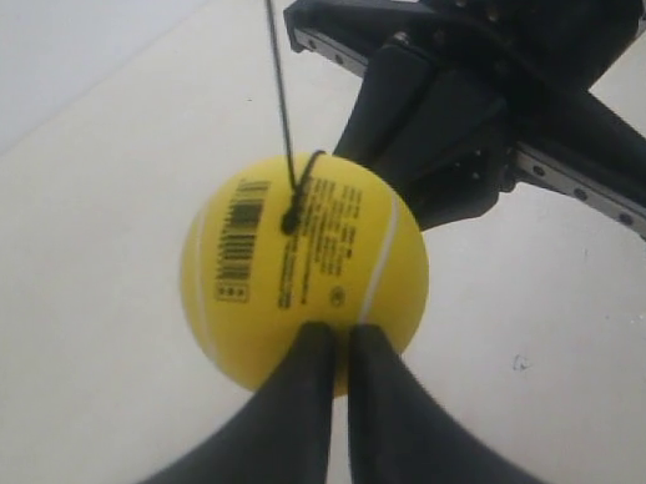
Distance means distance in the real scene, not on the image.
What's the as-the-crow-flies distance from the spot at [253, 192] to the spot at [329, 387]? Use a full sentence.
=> The spot at [253, 192] and the spot at [329, 387] are 5.3 centimetres apart.
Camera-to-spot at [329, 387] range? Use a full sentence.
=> The distance from the camera to the spot at [329, 387] comes out to 9.8 centimetres.
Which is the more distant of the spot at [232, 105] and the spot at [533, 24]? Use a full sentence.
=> Of the two, the spot at [232, 105] and the spot at [533, 24], the farther is the spot at [232, 105].
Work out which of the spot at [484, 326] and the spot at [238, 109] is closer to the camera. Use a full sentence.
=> Of the spot at [484, 326] and the spot at [238, 109], the shallower in depth is the spot at [484, 326].
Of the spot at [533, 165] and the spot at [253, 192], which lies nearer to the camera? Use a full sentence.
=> Checking the spot at [533, 165] against the spot at [253, 192], the one with less depth is the spot at [253, 192].
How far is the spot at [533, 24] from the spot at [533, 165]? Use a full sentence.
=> In the real scene, the spot at [533, 24] and the spot at [533, 165] are separated by 4.4 centimetres, point to point.
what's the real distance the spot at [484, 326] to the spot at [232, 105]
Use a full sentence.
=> The vector from the spot at [484, 326] to the spot at [232, 105] has a length of 35.0 centimetres.
